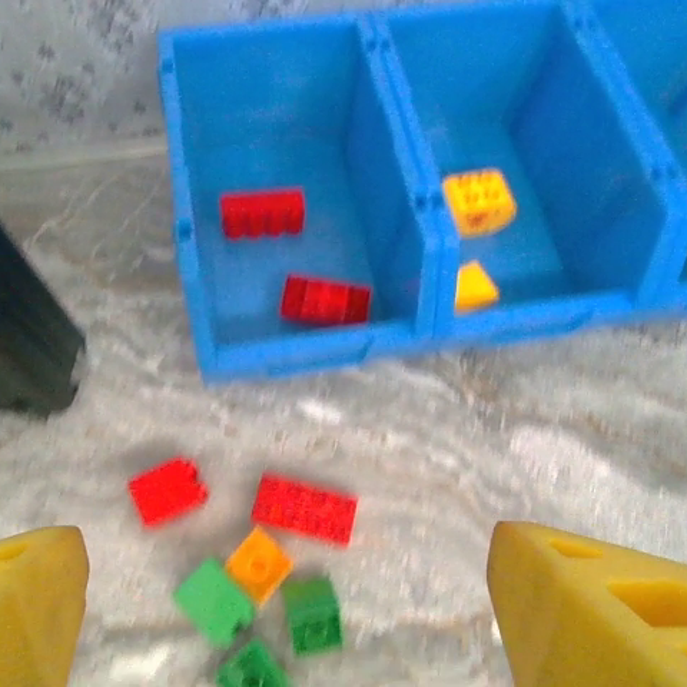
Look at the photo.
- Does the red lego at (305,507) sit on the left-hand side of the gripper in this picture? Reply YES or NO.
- NO
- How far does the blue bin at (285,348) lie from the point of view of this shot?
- about 0.361 meters
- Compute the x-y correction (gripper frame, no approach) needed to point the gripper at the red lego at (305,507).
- right 0.014 meters, down 0.175 meters
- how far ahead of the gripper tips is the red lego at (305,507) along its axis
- about 0.209 meters
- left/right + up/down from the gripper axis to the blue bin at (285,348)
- right 0.001 meters, down 0.086 meters
